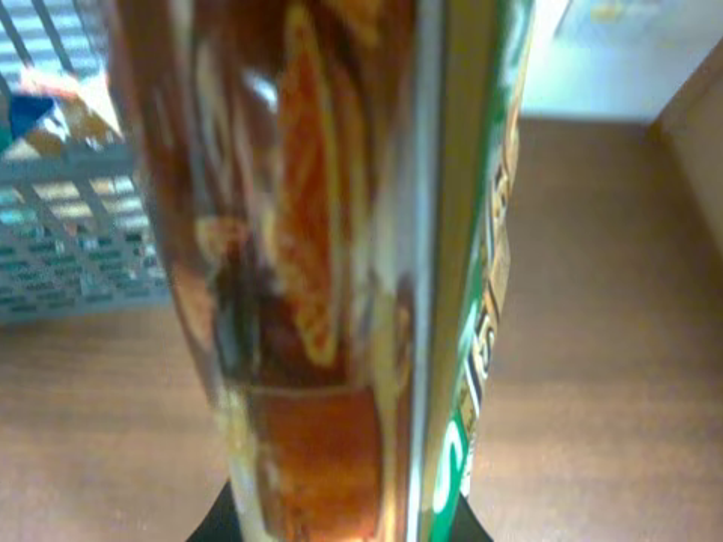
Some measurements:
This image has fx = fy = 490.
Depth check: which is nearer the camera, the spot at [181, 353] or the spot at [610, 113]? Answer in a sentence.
Between the spot at [610, 113] and the spot at [181, 353], the nearer to the camera turns out to be the spot at [181, 353].
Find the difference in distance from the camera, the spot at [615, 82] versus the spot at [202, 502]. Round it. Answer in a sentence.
Relative to the camera, the spot at [615, 82] is deeper than the spot at [202, 502] by 27 centimeters.
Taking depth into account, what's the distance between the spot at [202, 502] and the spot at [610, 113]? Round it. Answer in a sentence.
Going straight from the spot at [202, 502] to the spot at [610, 113] covers 78 centimeters.
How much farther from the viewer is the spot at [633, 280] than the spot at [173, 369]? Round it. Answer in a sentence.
From the camera, the spot at [633, 280] is more distant than the spot at [173, 369] by 12 centimeters.
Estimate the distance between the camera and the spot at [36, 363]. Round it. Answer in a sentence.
The estimated depth of the spot at [36, 363] from the camera is 49 centimeters.
